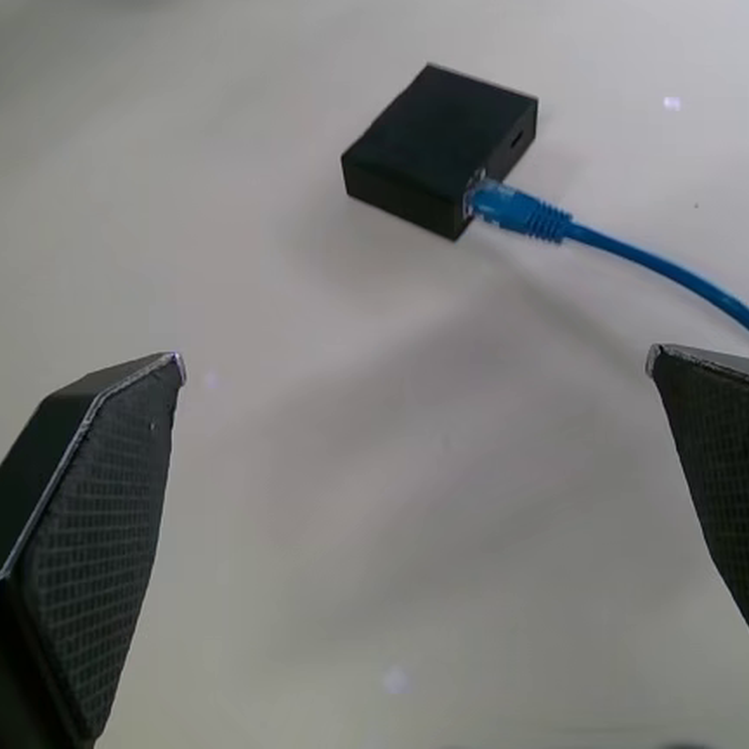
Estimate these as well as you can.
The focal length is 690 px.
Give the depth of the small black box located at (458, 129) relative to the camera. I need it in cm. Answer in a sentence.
Along the camera's viewing axis, the small black box located at (458, 129) is 22.3 cm out.

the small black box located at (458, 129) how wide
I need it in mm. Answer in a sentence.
The span of the small black box located at (458, 129) from edge to edge is 55 mm.

